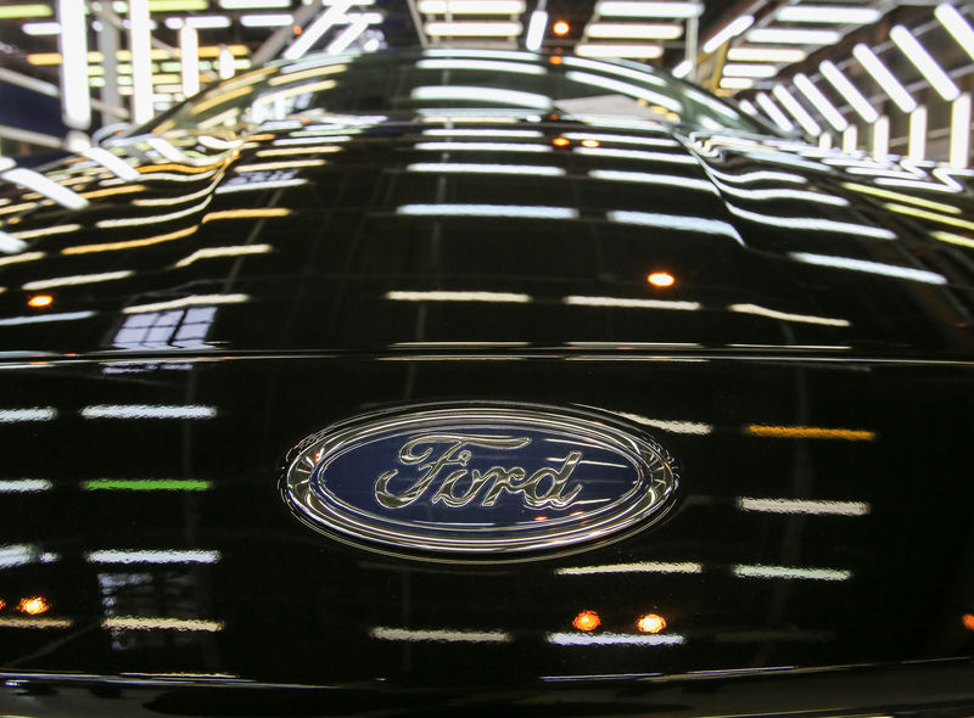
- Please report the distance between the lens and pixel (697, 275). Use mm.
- Approx. 518 millimeters
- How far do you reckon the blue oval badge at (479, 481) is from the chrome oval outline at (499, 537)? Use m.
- Approx. 0.022 meters
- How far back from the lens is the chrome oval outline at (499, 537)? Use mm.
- Approx. 457 millimeters
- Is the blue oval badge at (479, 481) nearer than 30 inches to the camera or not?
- Yes
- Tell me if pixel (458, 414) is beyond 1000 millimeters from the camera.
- No
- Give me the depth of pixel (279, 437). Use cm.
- Approx. 47.2 centimeters
